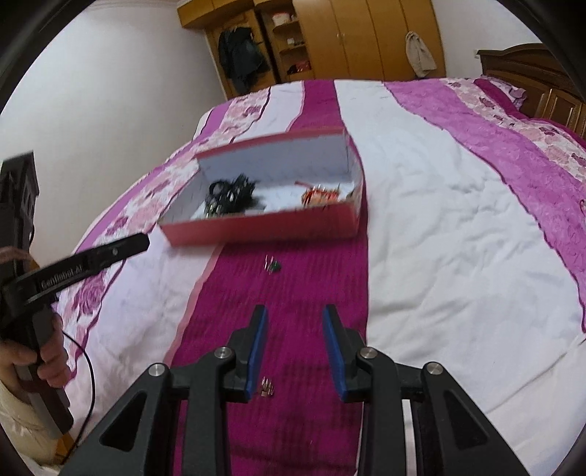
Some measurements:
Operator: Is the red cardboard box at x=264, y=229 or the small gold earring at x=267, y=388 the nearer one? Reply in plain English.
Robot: In the comparison between the red cardboard box at x=264, y=229 and the small gold earring at x=267, y=388, the closer to the camera is the small gold earring.
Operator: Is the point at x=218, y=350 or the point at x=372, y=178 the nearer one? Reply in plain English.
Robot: In the comparison between the point at x=218, y=350 and the point at x=372, y=178, the closer to the camera is the point at x=218, y=350.
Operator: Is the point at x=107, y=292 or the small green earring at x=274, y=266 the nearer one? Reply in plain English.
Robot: In the comparison between the point at x=107, y=292 and the small green earring at x=274, y=266, the closer to the camera is the small green earring at x=274, y=266.
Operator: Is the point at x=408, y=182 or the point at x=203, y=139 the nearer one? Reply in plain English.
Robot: In the comparison between the point at x=408, y=182 and the point at x=203, y=139, the closer to the camera is the point at x=408, y=182.
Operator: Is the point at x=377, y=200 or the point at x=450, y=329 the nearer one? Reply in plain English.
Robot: In the comparison between the point at x=377, y=200 and the point at x=450, y=329, the closer to the camera is the point at x=450, y=329.
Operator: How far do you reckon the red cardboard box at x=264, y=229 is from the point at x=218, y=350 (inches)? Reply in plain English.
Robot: In the real scene, the red cardboard box at x=264, y=229 and the point at x=218, y=350 are separated by 7.3 inches, point to point.
